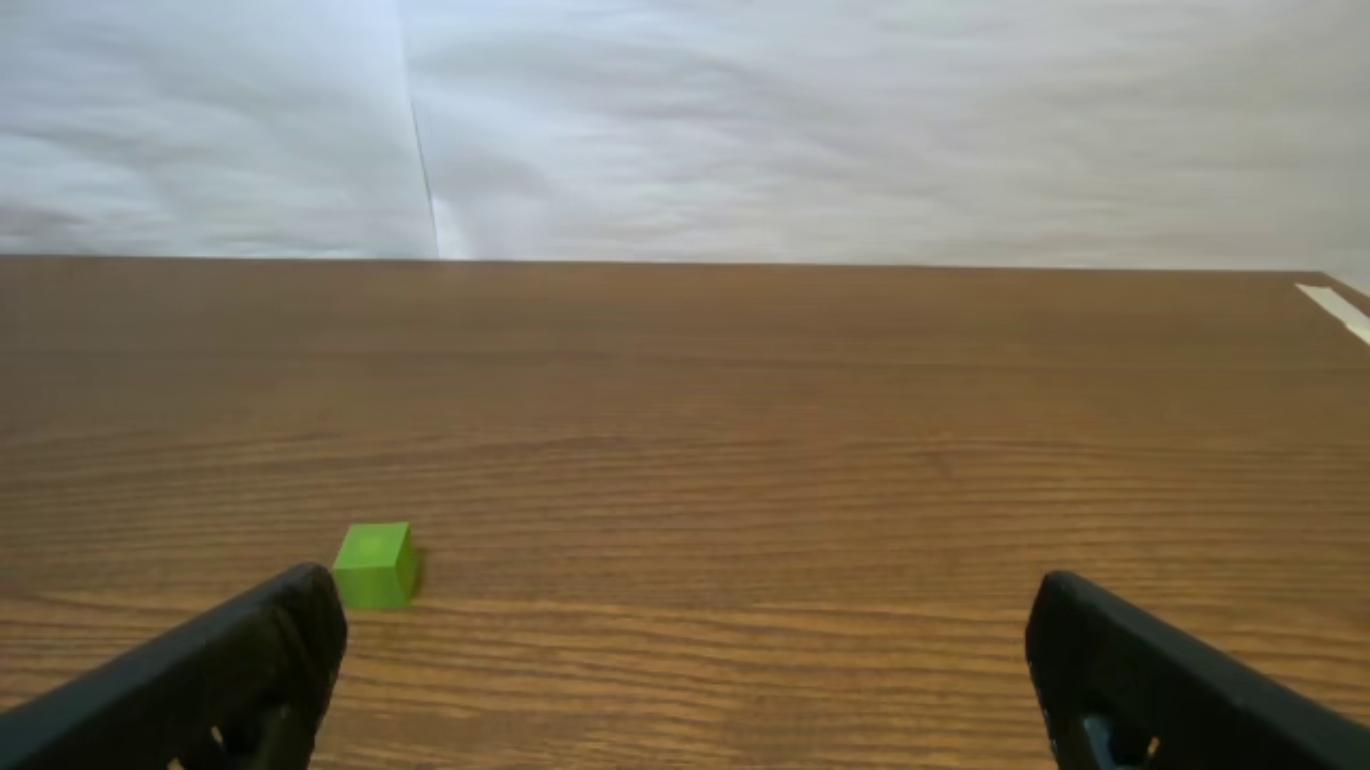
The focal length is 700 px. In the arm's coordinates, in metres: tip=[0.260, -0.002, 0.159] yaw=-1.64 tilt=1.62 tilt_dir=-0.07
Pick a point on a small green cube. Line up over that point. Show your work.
Small green cube: pixel (377, 563)
Where the gripper would land: below the image
Offset right in the image ≈ -0.140 m
Offset up in the image ≈ 0.136 m
Image right, in the arm's axes = (cos(yaw), sin(yaw)) = (cos(-1.64), sin(-1.64)) = (-0.069, -0.998)
Image up, in the arm's axes = (-sin(yaw), cos(yaw)) = (0.998, -0.069)
Move = offset right · image right + offset up · image up = -0.140 · (-0.069, -0.998) + 0.136 · (0.998, -0.069) = (0.145, 0.130) m
Target = tip + move = (0.260, -0.002) + (0.145, 0.130) = (0.405, 0.128) m
Length of the move = √(0.145² + 0.130²) = 0.195 m
Lined up before the move (within 0.02 m)? 0.195 ≥ 0.02, so no
